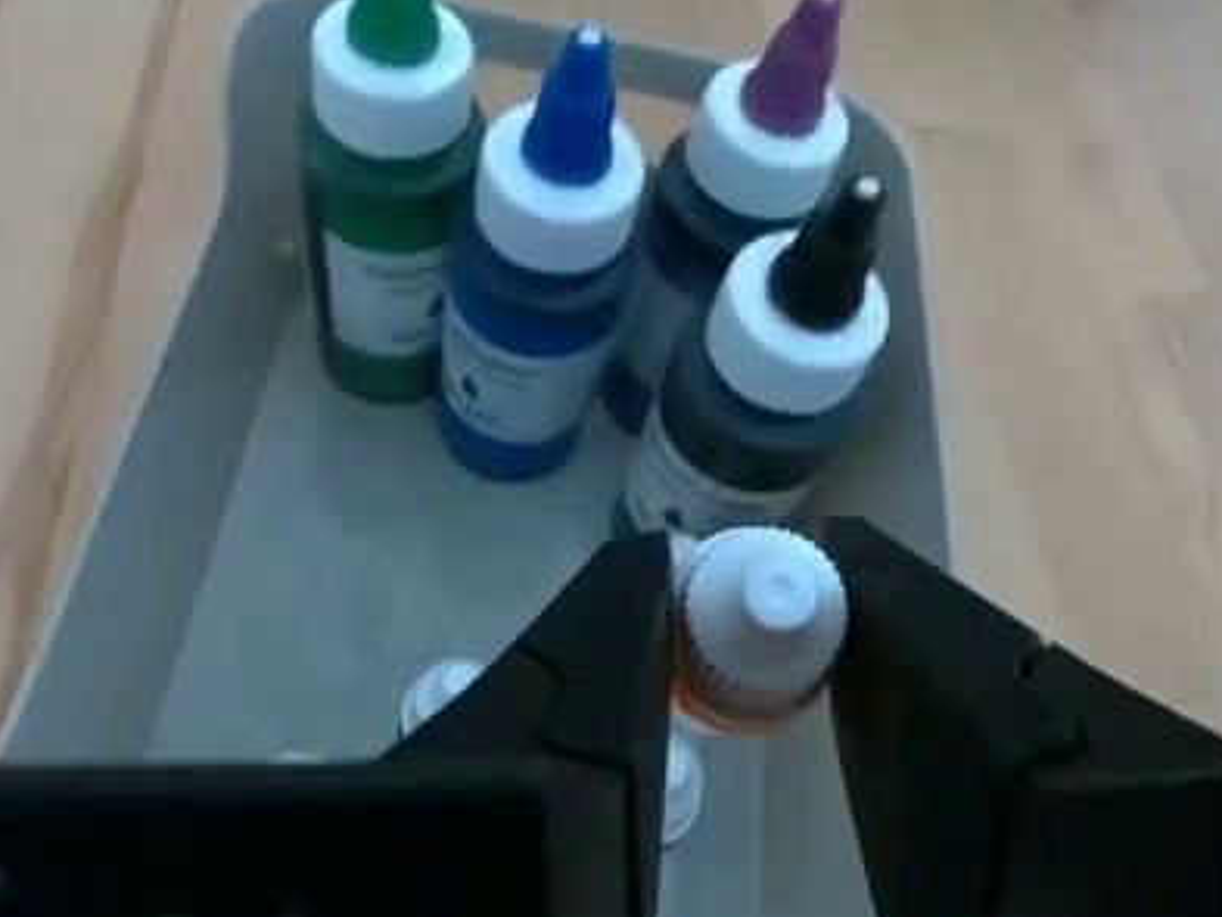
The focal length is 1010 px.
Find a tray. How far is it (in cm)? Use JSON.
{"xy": [284, 579], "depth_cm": 21.6}
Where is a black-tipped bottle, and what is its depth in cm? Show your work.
Position in the image: (754, 414)
Opposite edges: (685, 330), (854, 394)
Apparent size = √((854 − 685)² + (394 − 330)²) = 181 px
True size ≈ 3.1 cm
Distance from the camera = focal length × true size ÷ apparent size = 1010 × 3.1 ÷ 181 = 17.3 cm
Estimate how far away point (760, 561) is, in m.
0.082
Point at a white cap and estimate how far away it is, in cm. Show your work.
Position in the image: (788, 365)
Opposite edges: (721, 289), (866, 367)
Apparent size = √((866 − 721)² + (367 − 289)²) = 165 px
True size ≈ 2.6 cm
Distance from the camera = focal length × true size ÷ apparent size = 1010 × 2.6 ÷ 165 = 15.9 cm
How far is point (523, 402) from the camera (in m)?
0.204
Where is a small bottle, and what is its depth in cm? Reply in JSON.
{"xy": [387, 113], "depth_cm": 16.7}
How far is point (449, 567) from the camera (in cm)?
22.5
